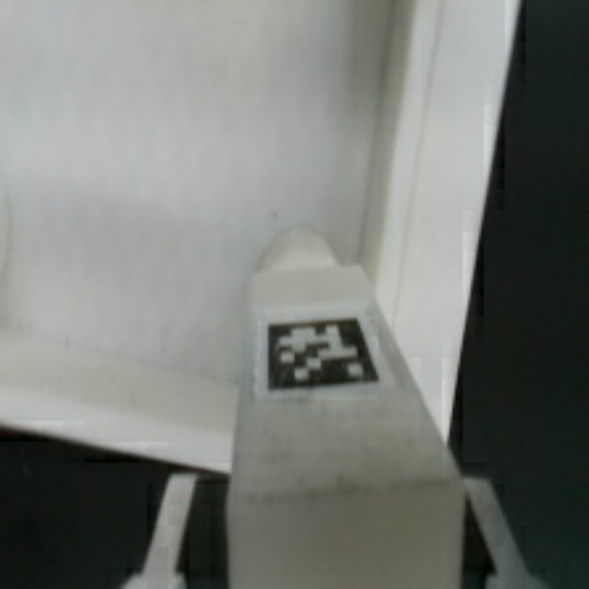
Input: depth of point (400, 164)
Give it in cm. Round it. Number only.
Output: 12
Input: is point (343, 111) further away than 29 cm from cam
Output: no
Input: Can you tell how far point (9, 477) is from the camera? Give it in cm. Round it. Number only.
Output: 15
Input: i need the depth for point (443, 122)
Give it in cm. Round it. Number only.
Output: 11
